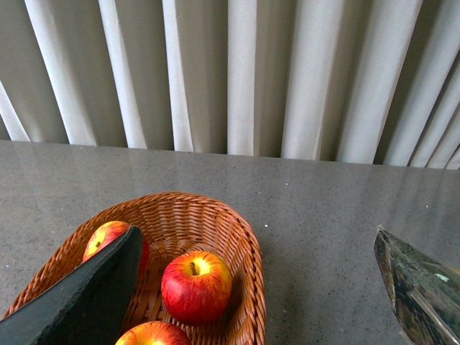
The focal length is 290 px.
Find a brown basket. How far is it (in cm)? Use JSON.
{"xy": [180, 223], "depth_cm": 43.0}
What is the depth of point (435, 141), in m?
0.615
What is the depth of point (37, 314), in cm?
6.1
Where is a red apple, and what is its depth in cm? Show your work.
Pixel: (197, 278)
Endpoints: (196, 251), (196, 325)
Apparent size = 325 − 251 = 74 px
Actual size ≈ 7.2 cm
Depth = focal length × actual size ÷ apparent size = 290 × 7.2 ÷ 74 = 28.2 cm
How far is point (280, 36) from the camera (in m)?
0.569
